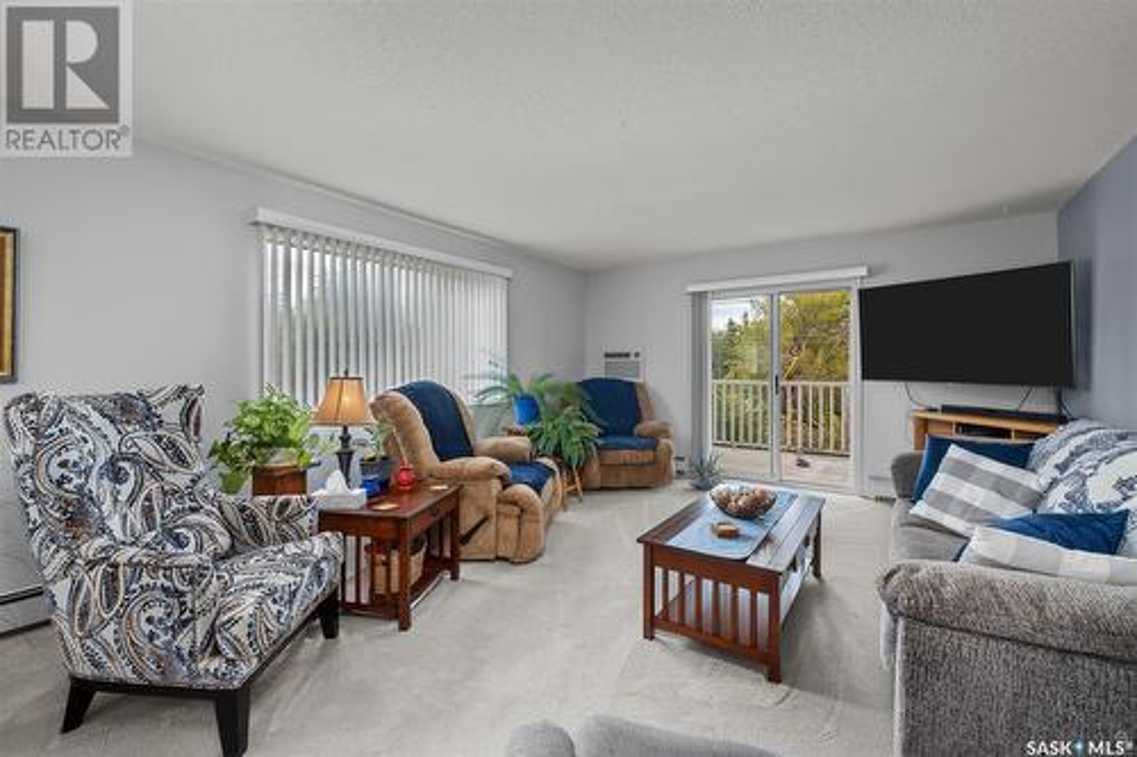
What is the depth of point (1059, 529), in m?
1.400
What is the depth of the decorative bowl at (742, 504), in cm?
243.0
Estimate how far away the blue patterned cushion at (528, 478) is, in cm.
331.2
